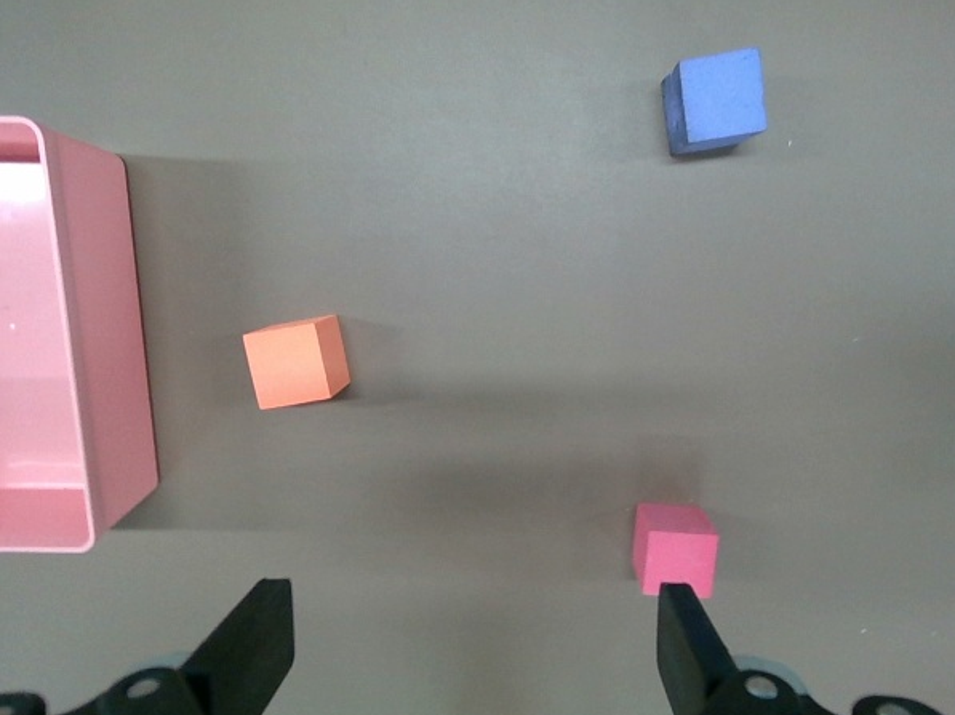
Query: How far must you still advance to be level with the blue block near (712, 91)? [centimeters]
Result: 30.9
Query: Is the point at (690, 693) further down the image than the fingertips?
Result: yes
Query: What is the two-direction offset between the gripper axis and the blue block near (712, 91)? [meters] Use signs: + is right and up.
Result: 0.153, 0.234
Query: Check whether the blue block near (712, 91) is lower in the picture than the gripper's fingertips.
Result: no
